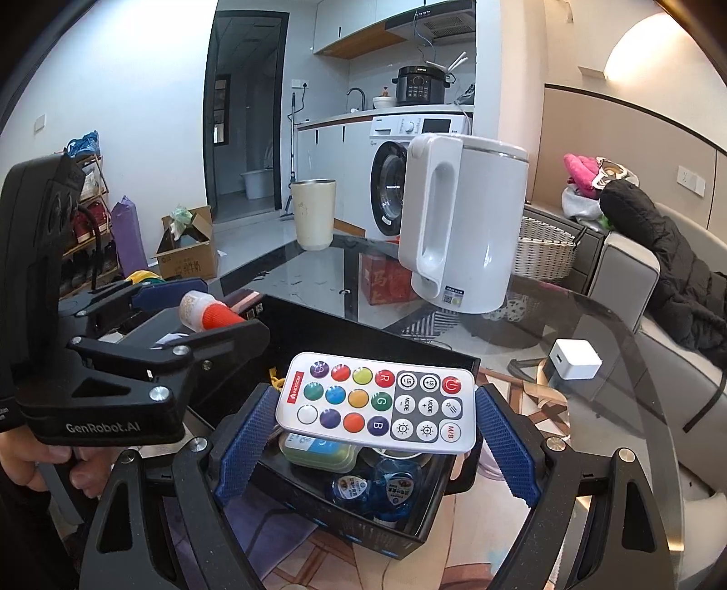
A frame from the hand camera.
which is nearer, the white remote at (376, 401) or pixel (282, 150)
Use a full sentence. Between the white remote at (376, 401) and pixel (282, 150), the one more in the foreground is the white remote at (376, 401).
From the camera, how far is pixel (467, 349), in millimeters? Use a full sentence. From the viewpoint of this photo, pixel (467, 349) is 292 mm away.
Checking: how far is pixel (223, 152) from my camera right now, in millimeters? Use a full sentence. Seen from the camera, pixel (223, 152) lies at a depth of 3308 mm.
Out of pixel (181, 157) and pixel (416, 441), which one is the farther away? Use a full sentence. When pixel (181, 157) and pixel (416, 441) are compared by camera distance, the farther is pixel (181, 157).
